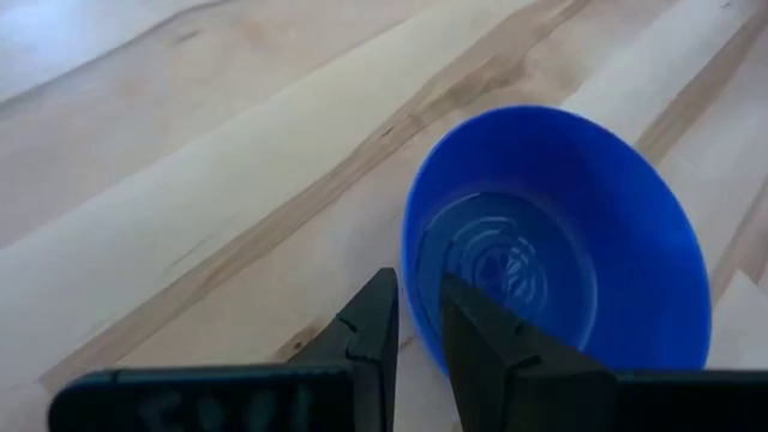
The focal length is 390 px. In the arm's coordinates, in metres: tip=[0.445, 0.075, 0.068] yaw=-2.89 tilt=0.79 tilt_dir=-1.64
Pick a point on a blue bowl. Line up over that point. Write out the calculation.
Blue bowl: at (545, 215)
Where the gripper would land: (374, 314)
Offset right in the image ≈ 0.076 m
Offset up in the image ≈ 0.046 m
Image right, in the arm's axes = (cos(yaw), sin(yaw)) = (cos(-2.89), sin(-2.89)) = (-0.969, -0.249)
Image up, in the arm's axes = (-sin(yaw), cos(yaw)) = (0.249, -0.969)
Move = offset right × image right + offset up × image up = 0.076 × (-0.969, -0.249) + 0.046 × (0.249, -0.969) = (-0.062, -0.063) m
Goal = tip + move = (0.445, 0.075) + (-0.062, -0.063) = (0.383, 0.012) m
Distance to move = √((-0.062)² + (-0.063)²) = 0.088 m
Lined up to begin with (within 0.02 m)? 0.088 ≥ 0.02, so no
